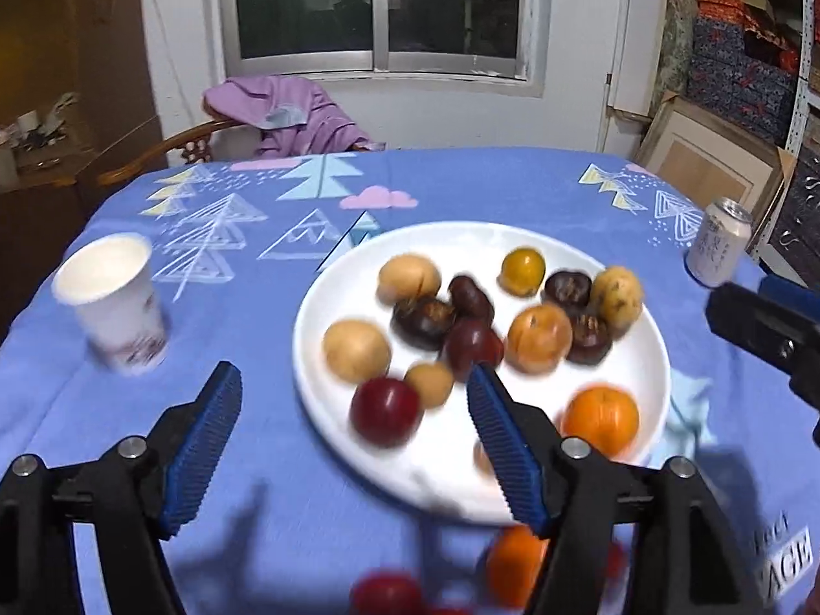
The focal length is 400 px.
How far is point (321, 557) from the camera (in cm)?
16.1
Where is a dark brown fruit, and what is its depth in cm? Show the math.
Pixel: (422, 322)
Edge pixels: (409, 343), (433, 296)
Size in pixels = sqrt((433 - 409)**2 + (343 - 296)**2) = 53 px
True size ~ 3.6 cm
Depth = focal length * true size / size in pixels = 400 * 3.6 / 53 = 27.2 cm
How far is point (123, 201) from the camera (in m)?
0.47
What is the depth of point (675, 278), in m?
0.32
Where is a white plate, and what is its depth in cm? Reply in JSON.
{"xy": [432, 471], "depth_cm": 19.0}
